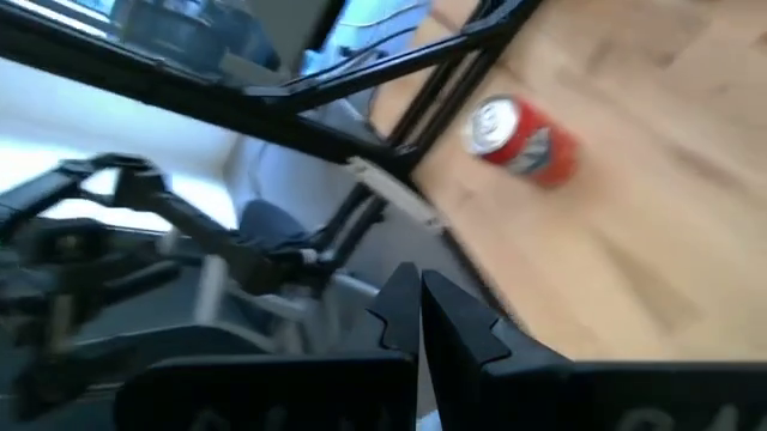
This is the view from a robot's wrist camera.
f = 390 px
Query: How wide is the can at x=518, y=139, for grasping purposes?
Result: 5.9 cm.
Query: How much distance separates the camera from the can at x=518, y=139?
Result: 32.9 cm.
